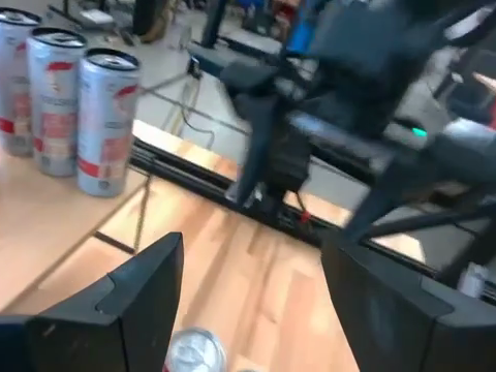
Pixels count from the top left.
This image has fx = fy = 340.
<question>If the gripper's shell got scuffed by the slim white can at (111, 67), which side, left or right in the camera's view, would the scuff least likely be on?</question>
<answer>right</answer>
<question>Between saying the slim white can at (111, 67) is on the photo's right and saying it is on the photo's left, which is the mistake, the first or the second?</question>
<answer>the first</answer>
